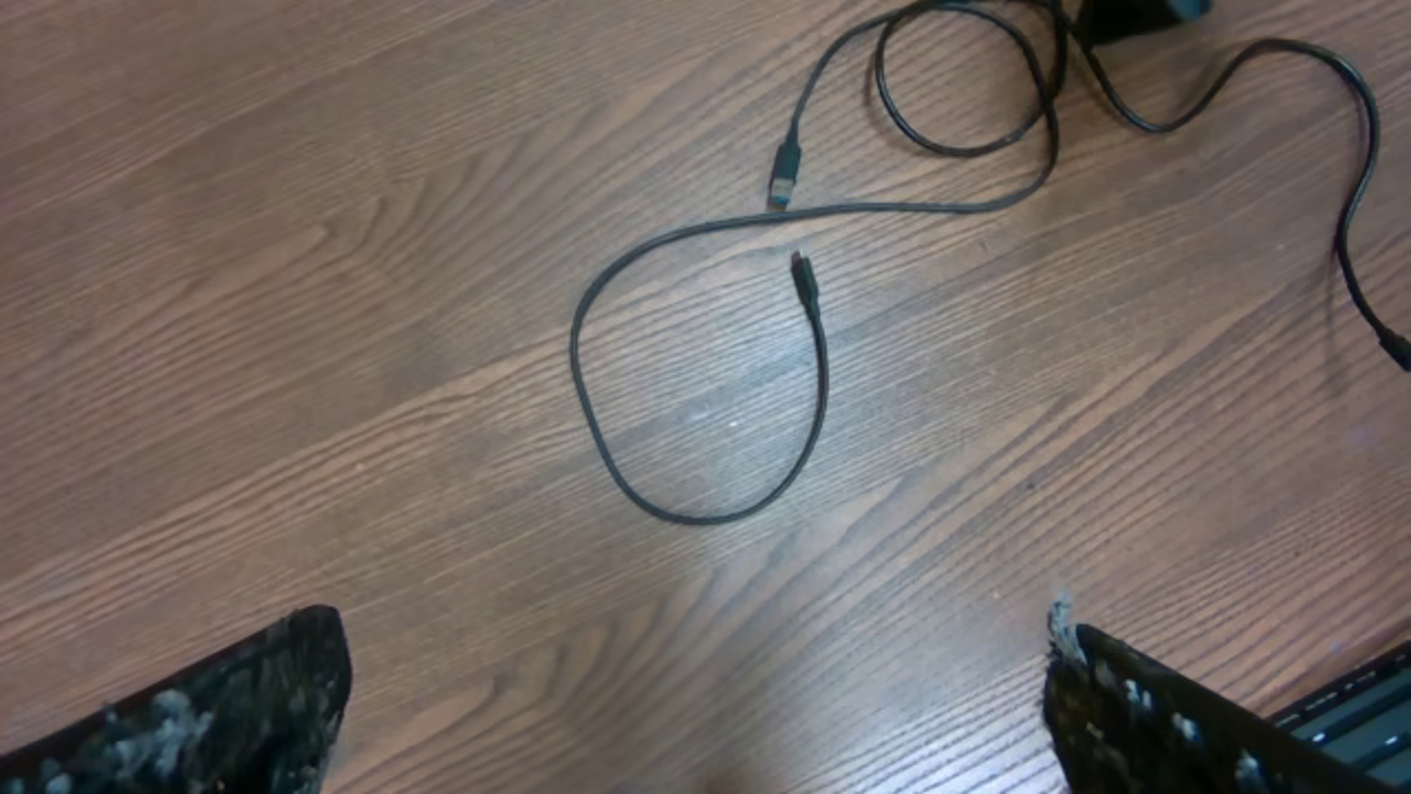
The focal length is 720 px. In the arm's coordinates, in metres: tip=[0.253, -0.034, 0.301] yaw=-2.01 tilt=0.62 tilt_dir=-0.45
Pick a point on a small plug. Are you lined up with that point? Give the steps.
Small plug: pixel (785, 157)
Going straight down, the gripper lands at: (699, 549)
Offset right in the picture ≈ 0.050 m
Offset up in the picture ≈ 0.231 m
Picture right, in the arm's axes = (cos(yaw), sin(yaw)) = (cos(-2.01), sin(-2.01)) = (-0.425, -0.905)
Picture up, in the arm's axes = (-sin(yaw), cos(yaw)) = (0.905, -0.425)
Move = offset right × picture right + offset up × picture up = 0.050 × (-0.425, -0.905) + 0.231 × (0.905, -0.425) = (0.188, -0.143) m
New position = tip + move = (0.253, -0.034) + (0.188, -0.143) = (0.441, -0.177) m
Length of the move = √(0.188² + (-0.143)²) = 0.236 m
Lined up (within 0.02 m)? 0.236 ≥ 0.02, so no
